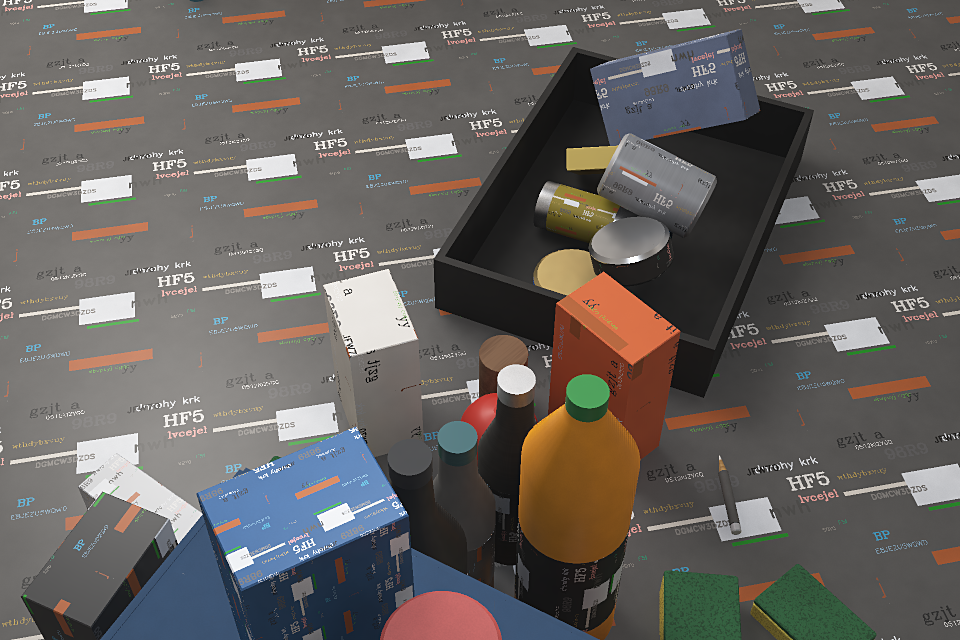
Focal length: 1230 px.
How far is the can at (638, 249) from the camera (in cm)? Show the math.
Physical span ~ 8.1 cm
Edge pixels: (592, 261), (670, 241)
Span in the image = sqrt((670 - 592)**2 + (261 - 241)**2) = 81 px
Distance from the camera = focal length * physical span / span in the image = 1230 * 8.1 / 81 = 123.0 cm
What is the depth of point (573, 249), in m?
1.33
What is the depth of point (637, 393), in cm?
108.8
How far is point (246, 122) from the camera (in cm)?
152.6
